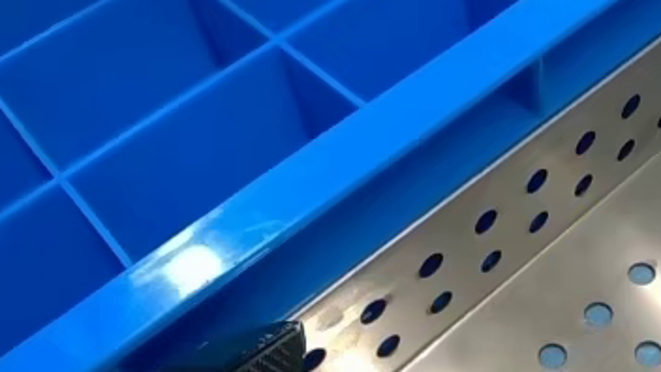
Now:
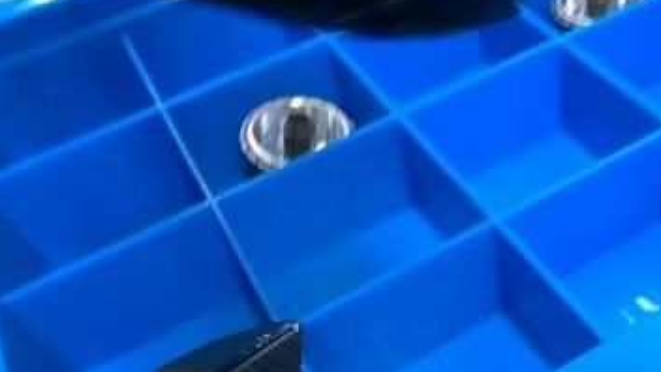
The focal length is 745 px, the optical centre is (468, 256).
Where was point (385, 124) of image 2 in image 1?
out of view
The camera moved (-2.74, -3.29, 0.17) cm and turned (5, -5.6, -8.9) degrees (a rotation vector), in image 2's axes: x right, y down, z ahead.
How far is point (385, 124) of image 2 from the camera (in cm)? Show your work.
Same point in image 1: out of view, so can't triangulate
Estimated depth ≈ 20.6 cm
